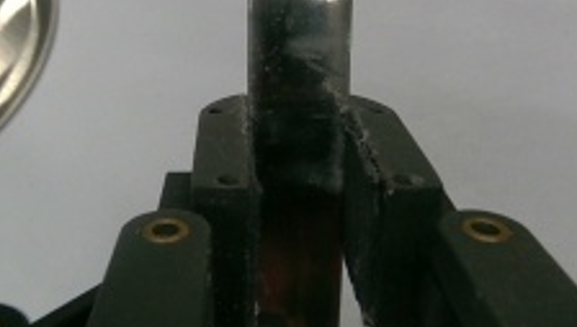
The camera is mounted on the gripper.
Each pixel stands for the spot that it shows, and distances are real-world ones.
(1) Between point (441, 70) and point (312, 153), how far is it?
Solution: ~0.127 metres.
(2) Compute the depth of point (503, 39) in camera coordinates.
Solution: ~0.201 metres.
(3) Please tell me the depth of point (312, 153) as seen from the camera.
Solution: ~0.087 metres.
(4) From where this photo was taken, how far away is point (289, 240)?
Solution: ~0.090 metres.
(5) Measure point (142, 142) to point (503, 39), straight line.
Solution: ~0.135 metres.
